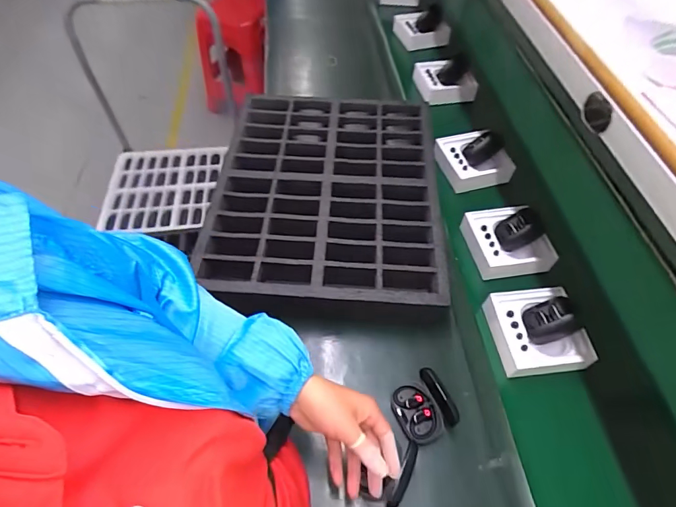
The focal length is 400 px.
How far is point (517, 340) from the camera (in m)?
0.648
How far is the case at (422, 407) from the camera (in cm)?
58.8
